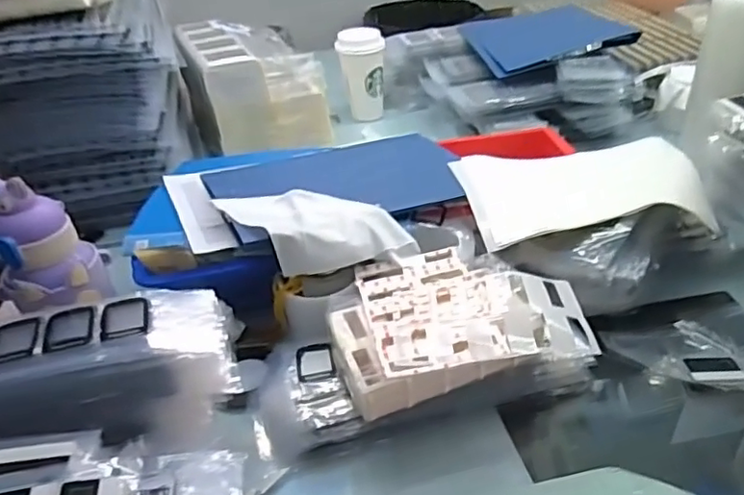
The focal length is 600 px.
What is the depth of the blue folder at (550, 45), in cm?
109.1
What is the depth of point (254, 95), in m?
0.954
